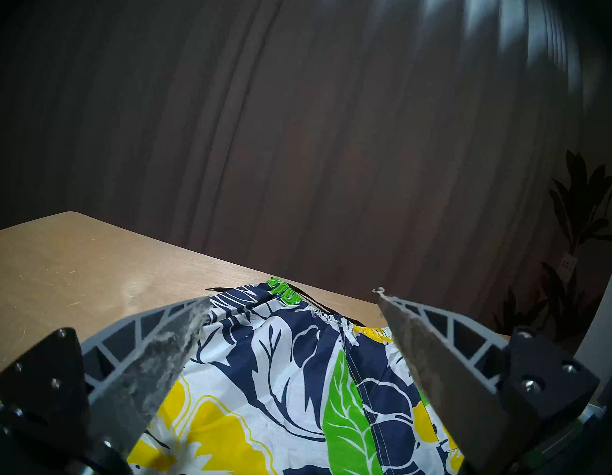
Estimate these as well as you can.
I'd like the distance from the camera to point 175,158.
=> 999 millimetres.
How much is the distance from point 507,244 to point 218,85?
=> 1578 millimetres.
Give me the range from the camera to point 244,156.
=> 1031 millimetres.
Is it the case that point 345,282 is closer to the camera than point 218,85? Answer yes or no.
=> No.
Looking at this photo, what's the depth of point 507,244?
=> 1153 millimetres.
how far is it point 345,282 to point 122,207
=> 1111 millimetres.
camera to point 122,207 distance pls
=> 1031 millimetres.
